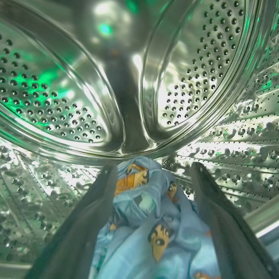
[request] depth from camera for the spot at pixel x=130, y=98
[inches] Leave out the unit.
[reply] 14.6
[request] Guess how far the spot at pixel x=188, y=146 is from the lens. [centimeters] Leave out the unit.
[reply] 40.9
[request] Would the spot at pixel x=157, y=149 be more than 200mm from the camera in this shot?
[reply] yep
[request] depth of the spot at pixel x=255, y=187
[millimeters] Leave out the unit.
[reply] 271
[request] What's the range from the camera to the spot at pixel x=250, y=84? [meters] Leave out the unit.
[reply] 0.333
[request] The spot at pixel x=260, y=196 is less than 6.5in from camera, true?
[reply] nope
